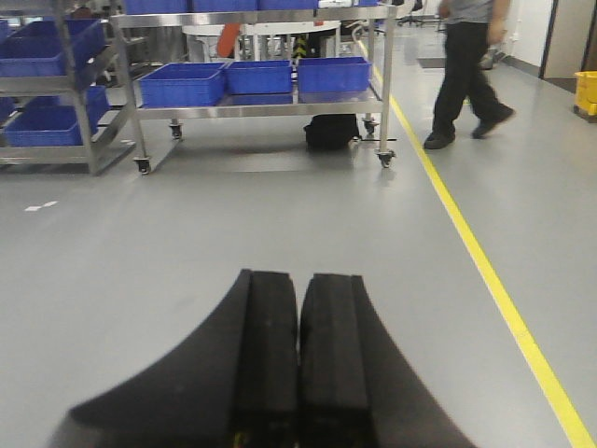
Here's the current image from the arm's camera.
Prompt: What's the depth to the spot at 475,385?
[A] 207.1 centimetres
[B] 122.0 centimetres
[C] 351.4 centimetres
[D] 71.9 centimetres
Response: B

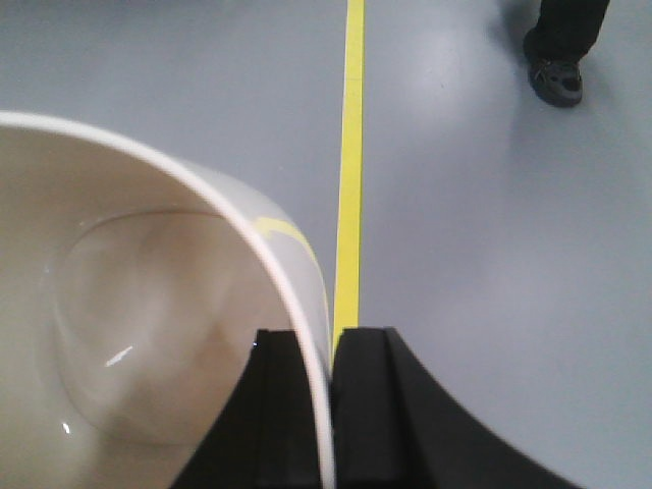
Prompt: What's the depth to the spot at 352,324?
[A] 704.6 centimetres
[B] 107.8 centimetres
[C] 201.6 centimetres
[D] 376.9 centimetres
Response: B

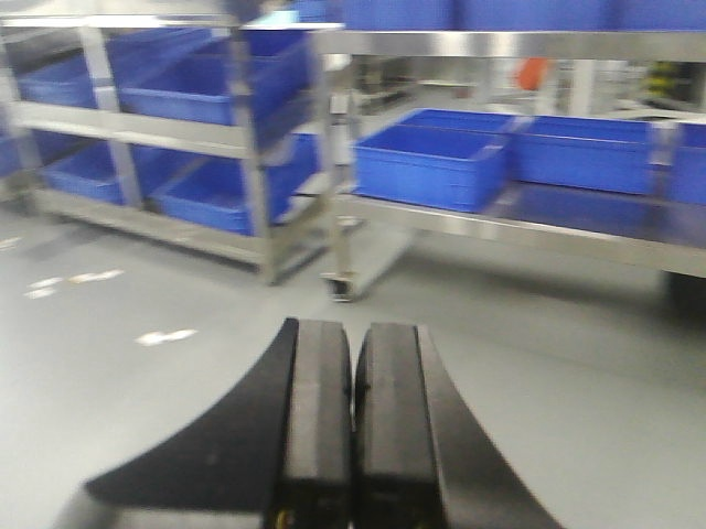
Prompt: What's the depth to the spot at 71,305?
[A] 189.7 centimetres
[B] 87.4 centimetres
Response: A

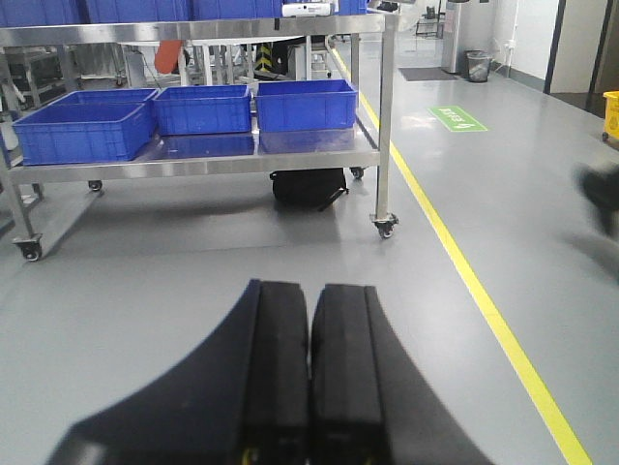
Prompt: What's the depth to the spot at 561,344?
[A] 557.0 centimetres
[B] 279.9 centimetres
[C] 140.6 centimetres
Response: C

